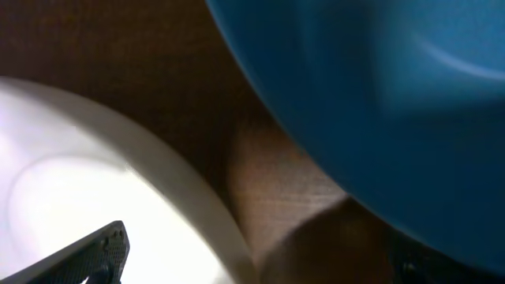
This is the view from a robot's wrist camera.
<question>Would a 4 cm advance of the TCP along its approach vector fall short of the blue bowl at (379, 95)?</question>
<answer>No.</answer>
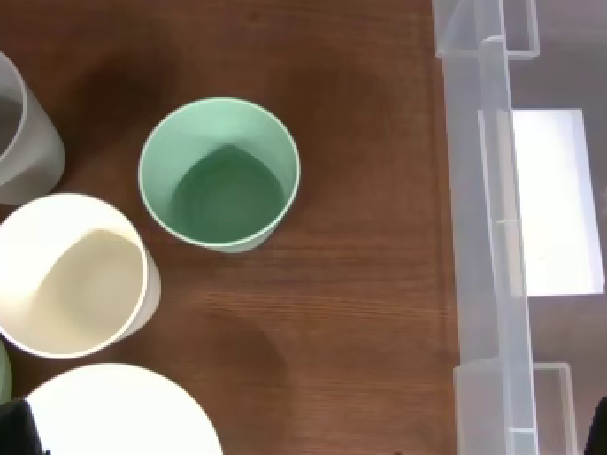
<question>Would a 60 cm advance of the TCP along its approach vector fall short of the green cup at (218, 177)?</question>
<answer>No.</answer>
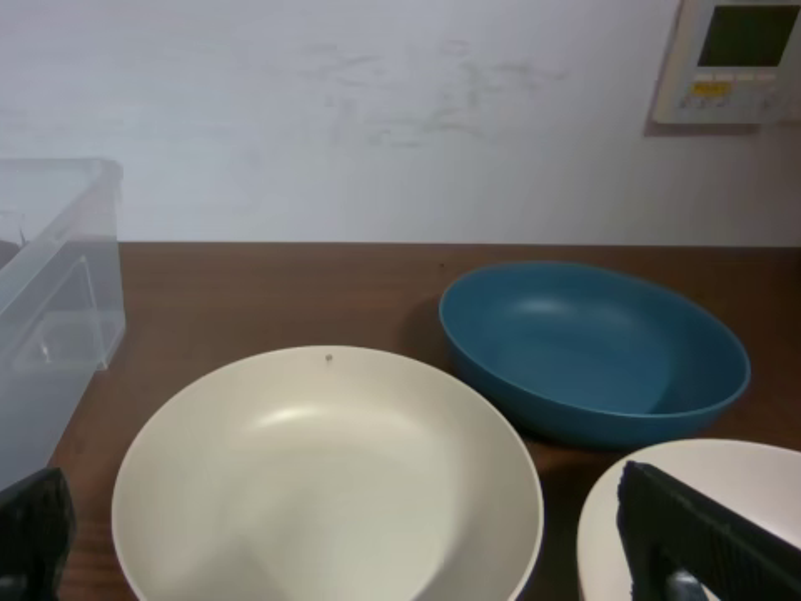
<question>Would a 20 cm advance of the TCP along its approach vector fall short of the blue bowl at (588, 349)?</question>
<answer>Yes.</answer>
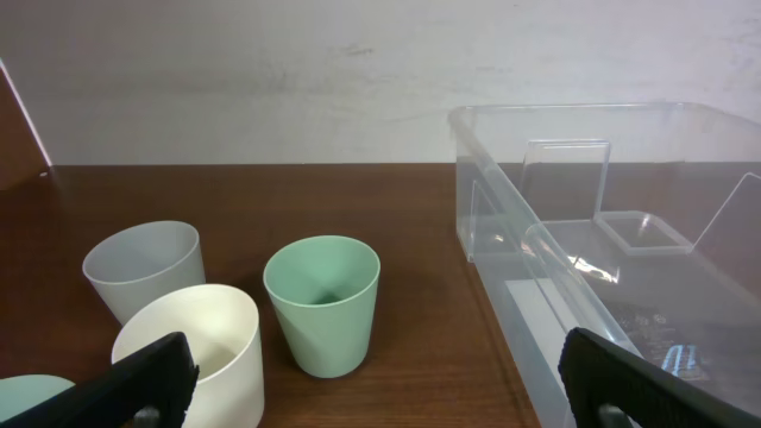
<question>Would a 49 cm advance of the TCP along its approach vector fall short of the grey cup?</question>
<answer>No.</answer>
